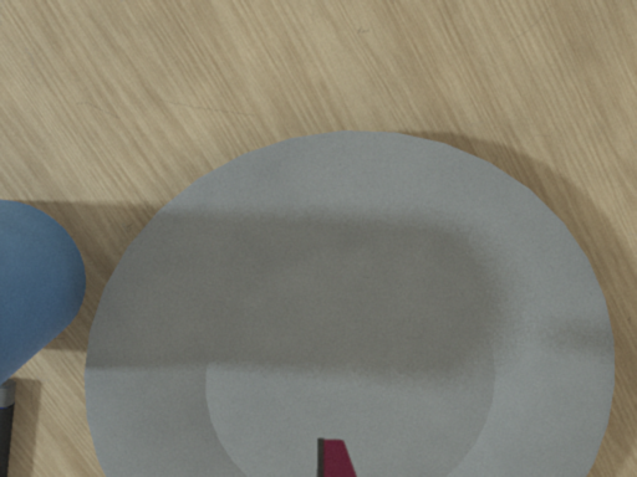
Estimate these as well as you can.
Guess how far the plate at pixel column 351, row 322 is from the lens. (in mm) 231
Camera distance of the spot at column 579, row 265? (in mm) 218
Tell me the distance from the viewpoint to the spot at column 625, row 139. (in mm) 223
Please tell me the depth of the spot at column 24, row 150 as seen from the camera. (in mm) 214
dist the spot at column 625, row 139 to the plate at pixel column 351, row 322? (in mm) 141
